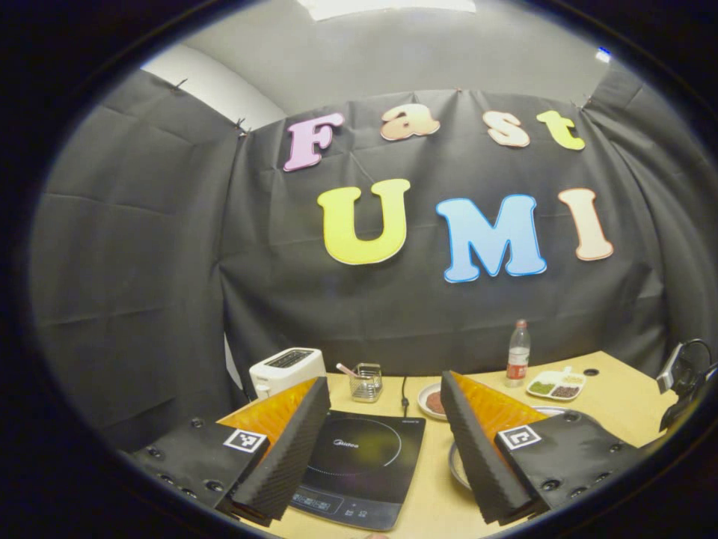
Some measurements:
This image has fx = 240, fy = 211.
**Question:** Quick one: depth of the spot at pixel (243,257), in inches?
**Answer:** 37.5

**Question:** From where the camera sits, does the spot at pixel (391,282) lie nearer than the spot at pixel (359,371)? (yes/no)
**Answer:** No

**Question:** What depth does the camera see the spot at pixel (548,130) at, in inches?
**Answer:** 25.6

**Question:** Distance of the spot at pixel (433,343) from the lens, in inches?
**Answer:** 29.4

